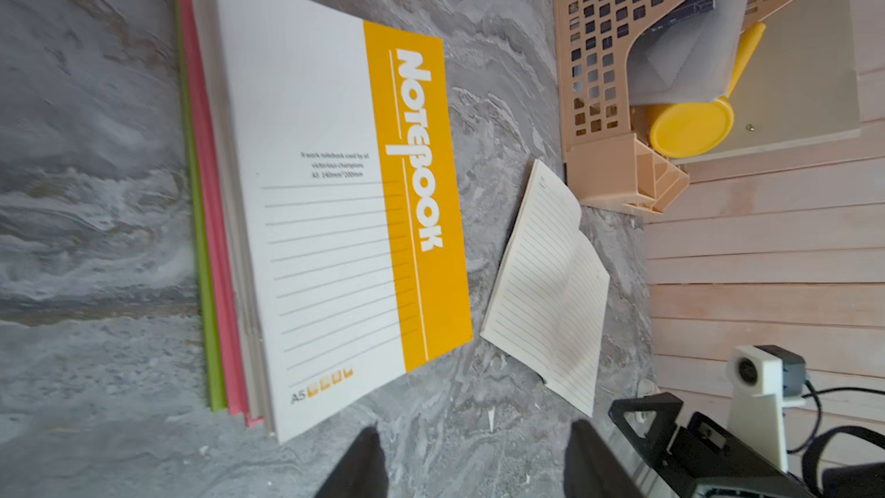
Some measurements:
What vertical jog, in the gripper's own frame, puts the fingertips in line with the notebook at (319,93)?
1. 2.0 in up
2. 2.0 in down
1. 2.0 in up
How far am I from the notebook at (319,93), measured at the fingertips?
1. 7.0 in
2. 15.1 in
1. 7.0 in
